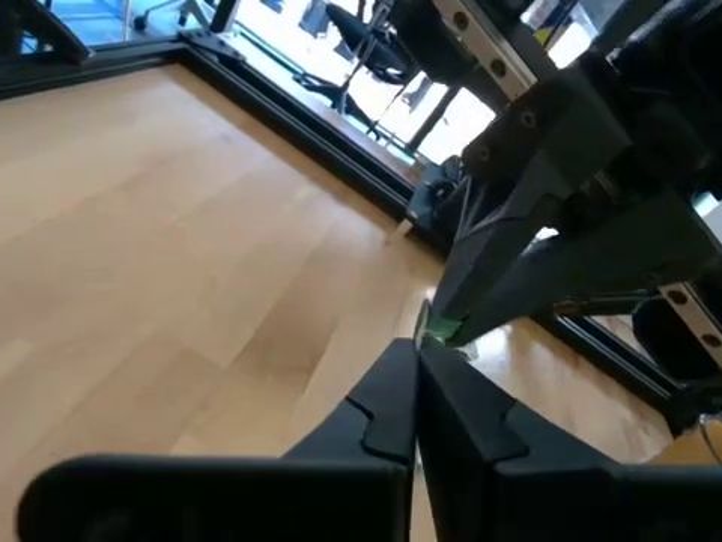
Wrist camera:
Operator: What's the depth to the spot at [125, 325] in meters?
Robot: That's 0.274 m.
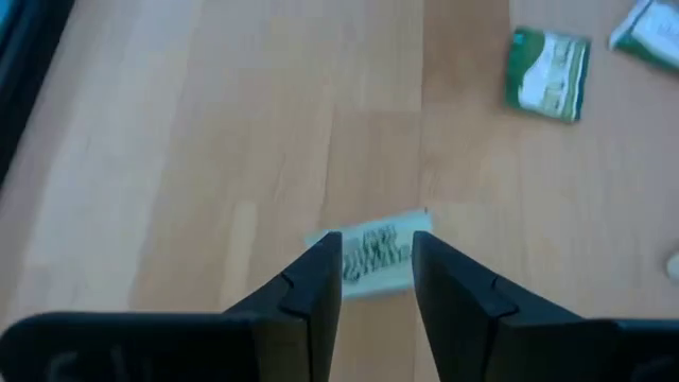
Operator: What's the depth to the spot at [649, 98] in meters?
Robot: That's 0.166 m.
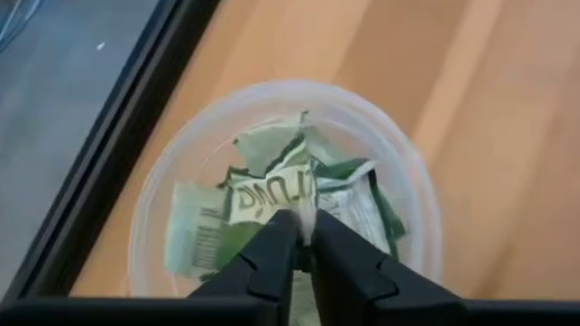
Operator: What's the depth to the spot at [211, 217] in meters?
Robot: That's 0.127 m.
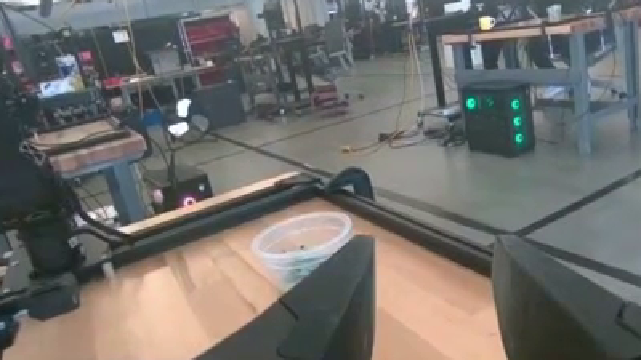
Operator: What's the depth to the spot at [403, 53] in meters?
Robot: That's 4.913 m.
